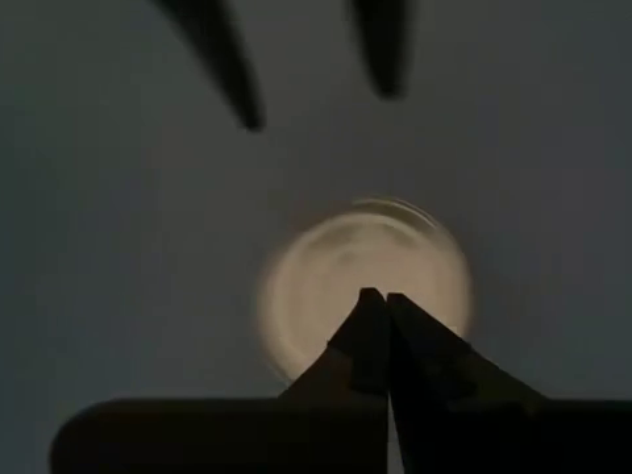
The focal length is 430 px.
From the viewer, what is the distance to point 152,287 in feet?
0.764

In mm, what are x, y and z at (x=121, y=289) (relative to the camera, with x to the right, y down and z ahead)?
(-103, 28, 238)

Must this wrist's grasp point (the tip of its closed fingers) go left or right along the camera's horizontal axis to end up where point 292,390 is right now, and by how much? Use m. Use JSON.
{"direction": "left", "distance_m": 0.023}

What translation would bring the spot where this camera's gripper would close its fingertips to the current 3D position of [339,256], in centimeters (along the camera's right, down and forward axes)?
(-0.8, -1.1, 10.0)

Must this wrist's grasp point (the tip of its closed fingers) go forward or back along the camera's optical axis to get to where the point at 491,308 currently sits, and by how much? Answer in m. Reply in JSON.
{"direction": "forward", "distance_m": 0.073}

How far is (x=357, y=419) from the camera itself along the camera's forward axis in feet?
0.115

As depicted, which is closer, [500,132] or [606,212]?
[606,212]

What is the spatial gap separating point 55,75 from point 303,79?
189 mm

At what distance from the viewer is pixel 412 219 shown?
20.5 centimetres

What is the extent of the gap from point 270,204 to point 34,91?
0.214 metres

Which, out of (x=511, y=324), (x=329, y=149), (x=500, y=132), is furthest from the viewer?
(x=329, y=149)

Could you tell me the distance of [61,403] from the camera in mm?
223

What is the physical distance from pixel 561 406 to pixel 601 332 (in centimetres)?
16.3

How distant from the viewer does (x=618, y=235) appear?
0.176m

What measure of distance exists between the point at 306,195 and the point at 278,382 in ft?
0.310

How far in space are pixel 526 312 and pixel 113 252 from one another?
0.711ft

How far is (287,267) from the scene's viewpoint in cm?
21.5

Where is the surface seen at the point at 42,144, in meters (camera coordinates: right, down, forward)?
(-0.179, -0.061, 0.297)

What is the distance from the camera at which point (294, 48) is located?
26.8cm

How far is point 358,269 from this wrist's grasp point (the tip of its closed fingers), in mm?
95

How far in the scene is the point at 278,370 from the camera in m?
0.198

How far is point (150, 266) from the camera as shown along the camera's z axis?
0.238 m

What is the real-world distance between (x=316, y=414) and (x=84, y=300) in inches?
9.53

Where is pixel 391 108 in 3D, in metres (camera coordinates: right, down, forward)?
(0.042, -0.071, 0.232)

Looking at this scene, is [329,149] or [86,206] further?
[86,206]

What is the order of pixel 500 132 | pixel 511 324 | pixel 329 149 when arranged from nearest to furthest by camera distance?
pixel 511 324 → pixel 500 132 → pixel 329 149

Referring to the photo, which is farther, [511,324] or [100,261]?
[100,261]
